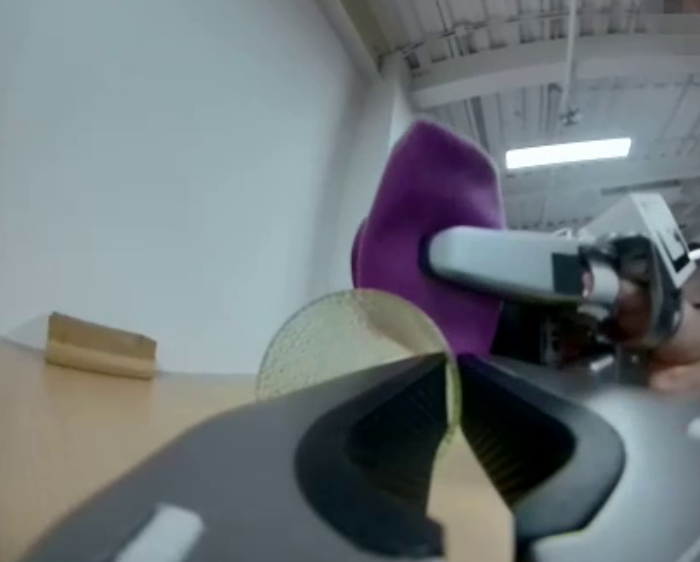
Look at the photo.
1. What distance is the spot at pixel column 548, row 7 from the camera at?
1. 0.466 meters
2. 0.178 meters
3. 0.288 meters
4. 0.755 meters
4
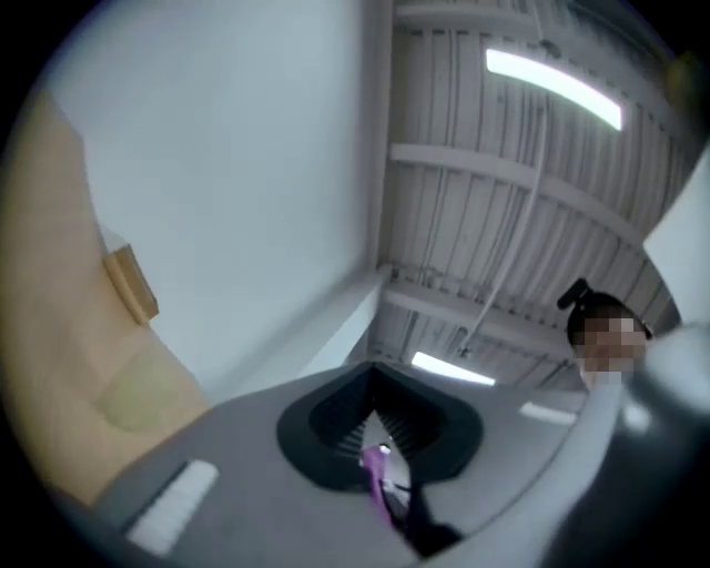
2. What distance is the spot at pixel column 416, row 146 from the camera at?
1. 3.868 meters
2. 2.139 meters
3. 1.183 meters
3
